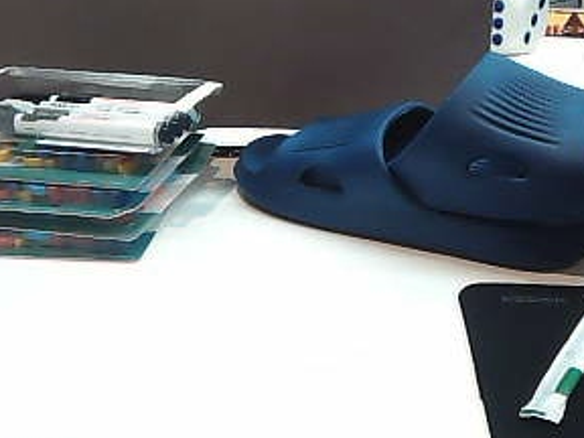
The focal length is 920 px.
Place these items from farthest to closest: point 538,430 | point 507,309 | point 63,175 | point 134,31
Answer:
point 134,31
point 63,175
point 507,309
point 538,430

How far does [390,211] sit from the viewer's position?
60.4 cm

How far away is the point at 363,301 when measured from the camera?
1.776ft

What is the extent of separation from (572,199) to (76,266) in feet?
1.02

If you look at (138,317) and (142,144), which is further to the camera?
(142,144)

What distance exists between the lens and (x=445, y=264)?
0.59 meters

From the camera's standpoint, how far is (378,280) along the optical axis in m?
0.56

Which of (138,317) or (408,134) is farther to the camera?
(408,134)

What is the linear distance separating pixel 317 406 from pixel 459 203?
0.20 metres

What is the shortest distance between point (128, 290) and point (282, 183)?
0.15 meters

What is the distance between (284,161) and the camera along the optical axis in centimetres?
65.6

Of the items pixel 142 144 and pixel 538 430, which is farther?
pixel 142 144

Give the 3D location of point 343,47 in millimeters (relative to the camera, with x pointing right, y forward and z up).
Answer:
(42, 757, 140)

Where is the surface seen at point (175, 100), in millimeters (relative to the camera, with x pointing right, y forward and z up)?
(-85, 675, 86)

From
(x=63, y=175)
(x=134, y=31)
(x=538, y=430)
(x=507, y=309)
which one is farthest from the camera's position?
(x=134, y=31)

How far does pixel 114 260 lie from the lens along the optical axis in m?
0.60

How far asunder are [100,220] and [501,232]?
25.8 centimetres

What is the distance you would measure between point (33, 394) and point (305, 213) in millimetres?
250

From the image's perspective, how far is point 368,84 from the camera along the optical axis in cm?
76.9

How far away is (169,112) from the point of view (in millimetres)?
648

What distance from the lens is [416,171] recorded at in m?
0.59

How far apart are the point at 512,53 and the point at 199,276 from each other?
71.1 centimetres

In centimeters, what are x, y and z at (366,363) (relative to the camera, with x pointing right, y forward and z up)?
(3.8, 47.5, -7.5)
